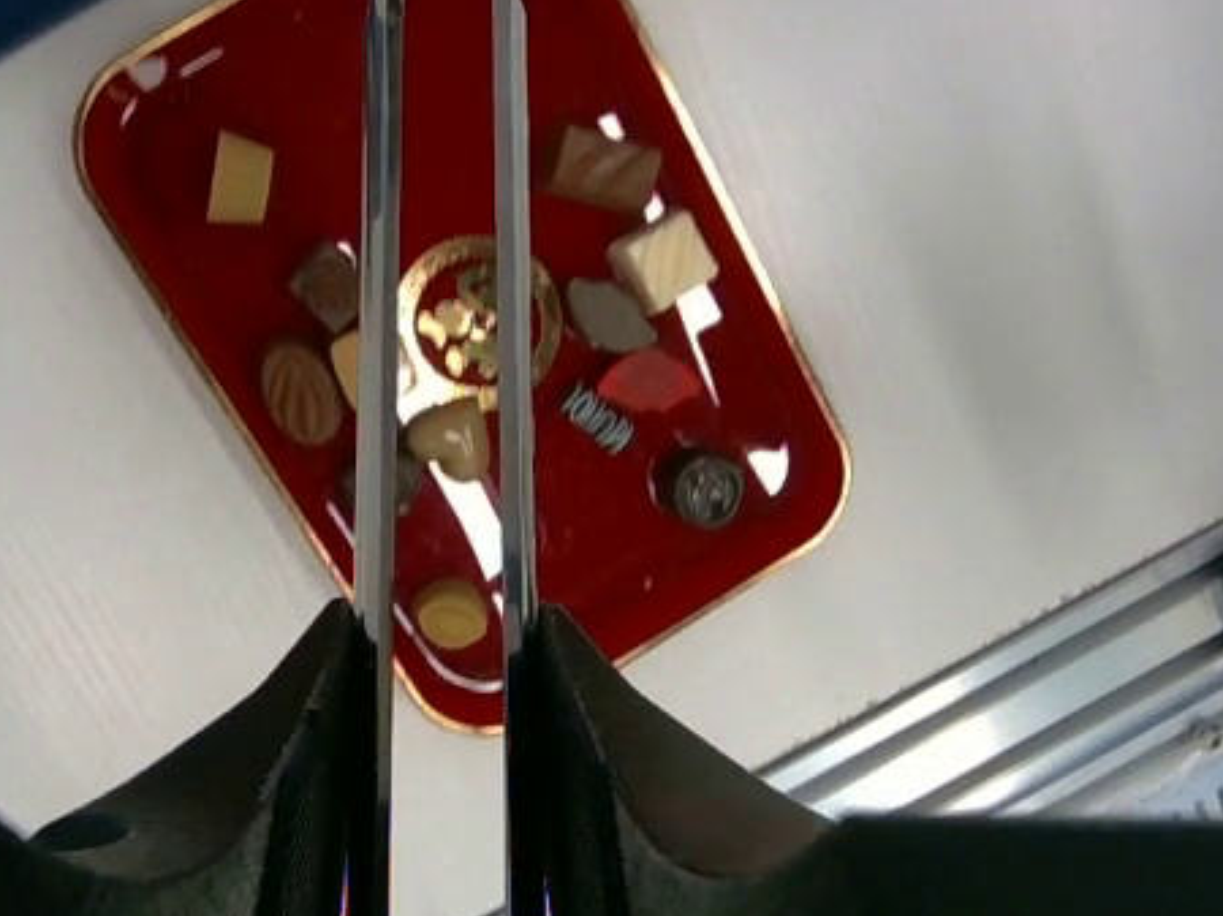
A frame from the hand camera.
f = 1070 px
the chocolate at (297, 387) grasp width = 2.2 cm
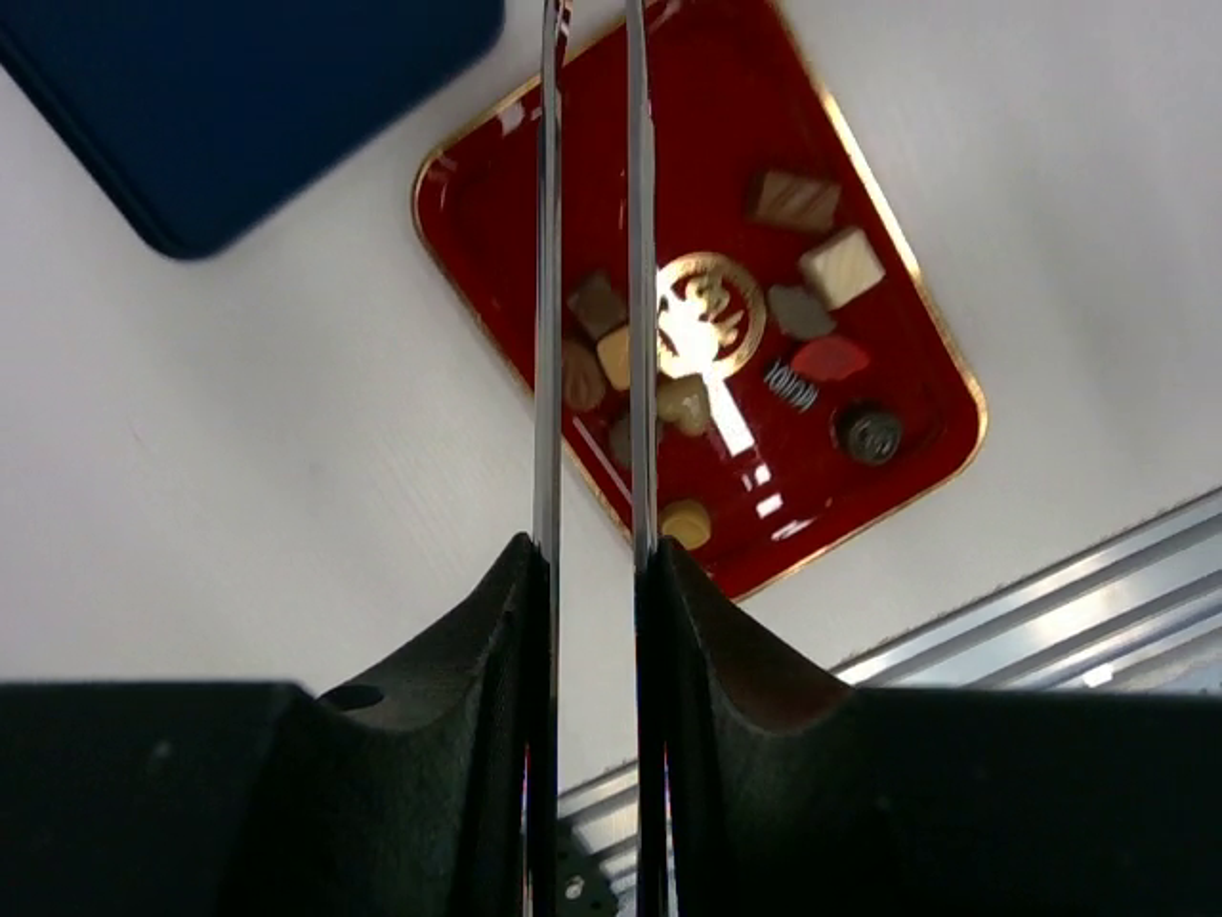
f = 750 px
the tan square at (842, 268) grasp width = 2.8 cm
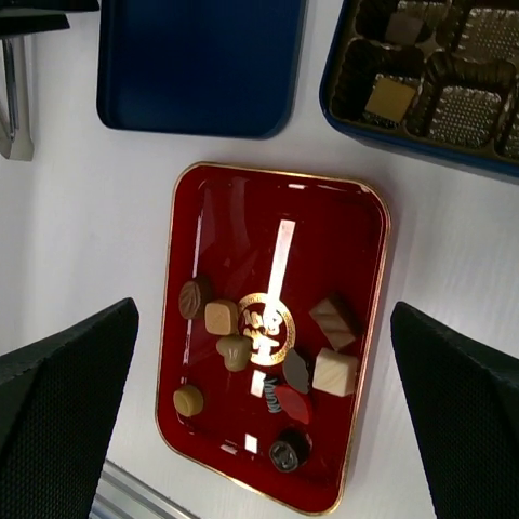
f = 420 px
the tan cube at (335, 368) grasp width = 2.7 cm
